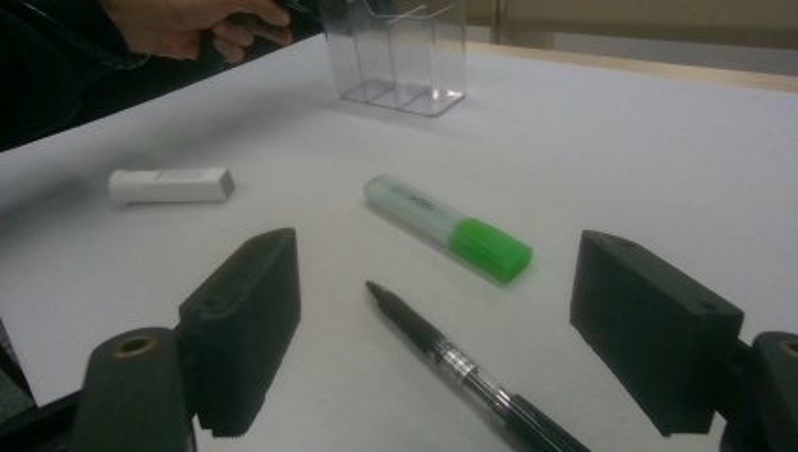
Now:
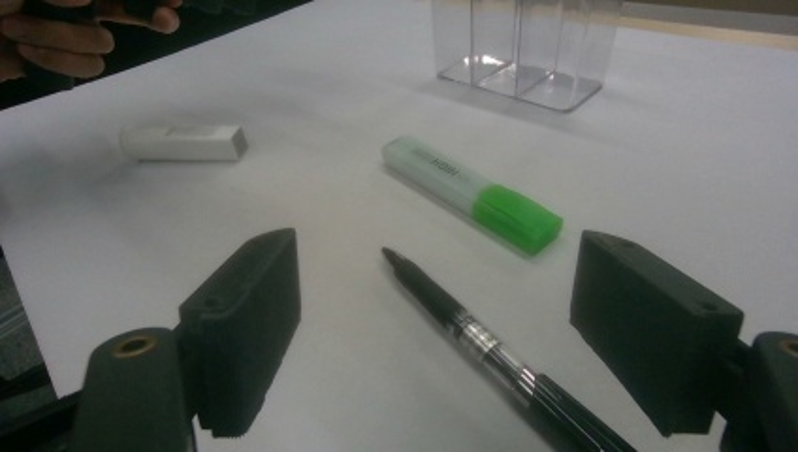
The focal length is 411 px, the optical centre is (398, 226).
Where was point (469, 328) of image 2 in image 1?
[448, 354]
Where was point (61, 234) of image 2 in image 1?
[50, 278]
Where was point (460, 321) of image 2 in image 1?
[439, 347]
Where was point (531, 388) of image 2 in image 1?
[507, 409]
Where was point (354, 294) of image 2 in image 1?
[340, 326]
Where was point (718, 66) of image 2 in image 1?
[668, 102]
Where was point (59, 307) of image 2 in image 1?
[49, 351]
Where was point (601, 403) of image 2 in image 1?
[571, 420]
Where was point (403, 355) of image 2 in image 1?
[388, 382]
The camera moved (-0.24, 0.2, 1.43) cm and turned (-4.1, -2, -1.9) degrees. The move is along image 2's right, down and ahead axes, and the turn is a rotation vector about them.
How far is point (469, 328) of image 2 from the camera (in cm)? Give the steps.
Same point in image 1: (448, 354)
Lens distortion: small
Without the rotation = (448, 354) rotated by (4.1, 2, 1.9) degrees = (458, 325)
Shift in x = 458 − 469 = -11 px
Pixels from centre = 458 − 398 = 60 px
Depth = (focal length × move right − pixels from centre × move ahead) ÷ shift = (411 × (-0.24) − 60 × 1.43) ÷ (-11) = (-98.64 − 85.8) ÷ (-11) = -184.44 ÷ (-11) = 16.8 cm
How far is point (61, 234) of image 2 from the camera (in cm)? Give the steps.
Same point in image 1: (50, 278)
Lens distortion: small
Without the rotation = (50, 278) rotated by (4.1, 2, 1.9) degrees = (75, 236)
Shift in x = 75 − 61 = 14 px
Pixels from centre = 75 − 398 = -323 px
Depth = (focal length × move right − pixels from centre × move ahead) ÷ shift = (411 × (-0.24) − (-323) × 1.43) ÷ 14 = (-98.64 − (-461.89)) ÷ 14 = 363.25 ÷ 14 = 25.9 cm
